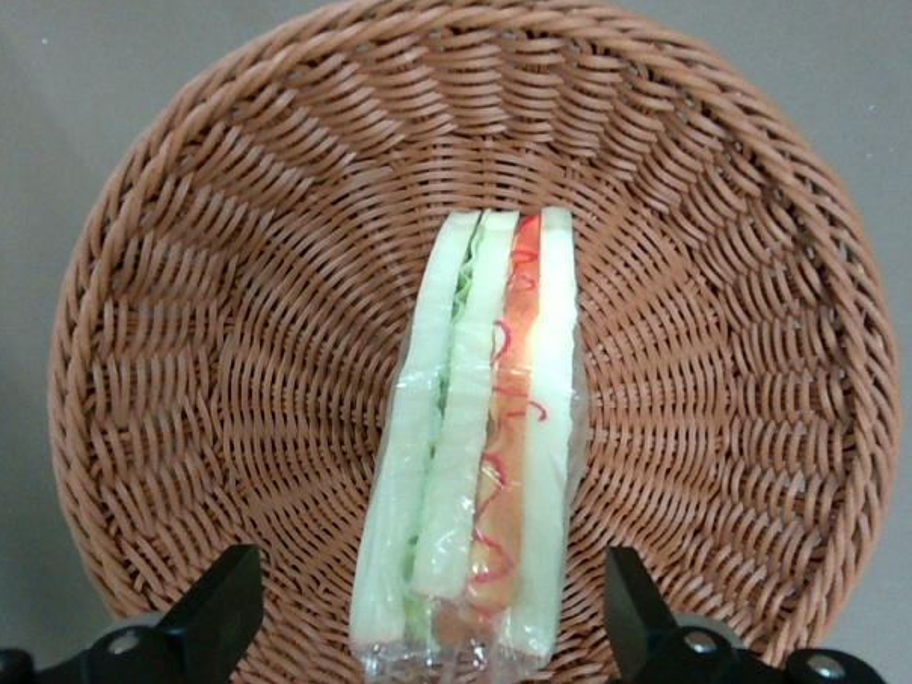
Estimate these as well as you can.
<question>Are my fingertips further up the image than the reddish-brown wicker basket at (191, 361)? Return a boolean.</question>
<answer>False.</answer>
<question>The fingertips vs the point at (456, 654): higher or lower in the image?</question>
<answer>The fingertips are higher in the image.</answer>
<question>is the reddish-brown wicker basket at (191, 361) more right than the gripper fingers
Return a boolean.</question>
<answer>false</answer>
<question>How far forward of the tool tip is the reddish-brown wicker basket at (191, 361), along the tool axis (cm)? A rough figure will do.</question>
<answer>8 cm more.</answer>
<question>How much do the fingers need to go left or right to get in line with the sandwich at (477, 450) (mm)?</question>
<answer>Just about 11 mm to the right.</answer>
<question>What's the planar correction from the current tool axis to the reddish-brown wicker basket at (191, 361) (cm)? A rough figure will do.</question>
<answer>It's 11 cm to the left and 4 cm up.</answer>
